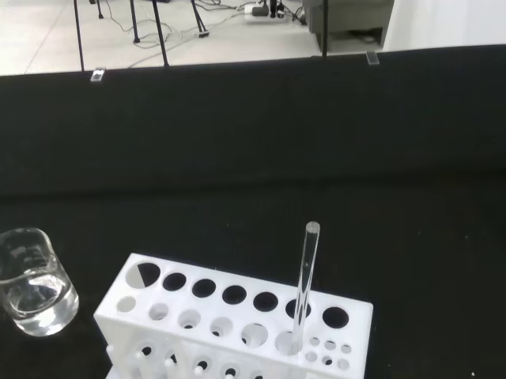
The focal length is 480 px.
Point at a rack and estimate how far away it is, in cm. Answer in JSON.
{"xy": [236, 324], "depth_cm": 40.0}
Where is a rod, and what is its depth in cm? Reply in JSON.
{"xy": [305, 276], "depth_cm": 29.2}
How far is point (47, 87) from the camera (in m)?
0.865
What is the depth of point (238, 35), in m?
2.609
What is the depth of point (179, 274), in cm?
44.7
